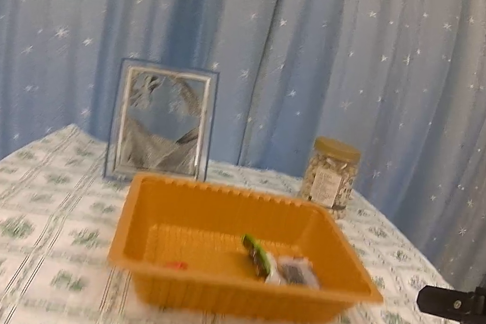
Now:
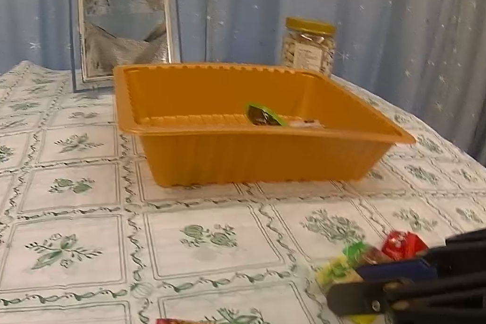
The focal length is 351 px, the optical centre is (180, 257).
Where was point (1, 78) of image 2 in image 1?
[48, 137]
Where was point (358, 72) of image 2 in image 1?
[385, 191]
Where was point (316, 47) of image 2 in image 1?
[337, 173]
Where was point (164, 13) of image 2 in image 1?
[199, 118]
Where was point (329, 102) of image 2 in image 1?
[323, 241]
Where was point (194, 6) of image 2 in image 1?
[237, 107]
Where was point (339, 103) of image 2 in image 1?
[330, 245]
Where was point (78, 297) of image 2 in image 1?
out of view
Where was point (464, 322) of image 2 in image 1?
on the gripper
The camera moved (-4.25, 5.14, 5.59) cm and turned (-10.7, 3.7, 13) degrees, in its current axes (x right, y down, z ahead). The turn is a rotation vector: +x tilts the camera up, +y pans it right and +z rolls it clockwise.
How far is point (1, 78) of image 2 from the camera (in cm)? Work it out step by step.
Same point in image 1: (48, 137)
Lens distortion: too large to triangulate
Depth ≈ 58.1 cm
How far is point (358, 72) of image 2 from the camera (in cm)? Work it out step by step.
Same point in image 1: (385, 191)
Lens distortion: too large to triangulate
Depth ≈ 85.9 cm
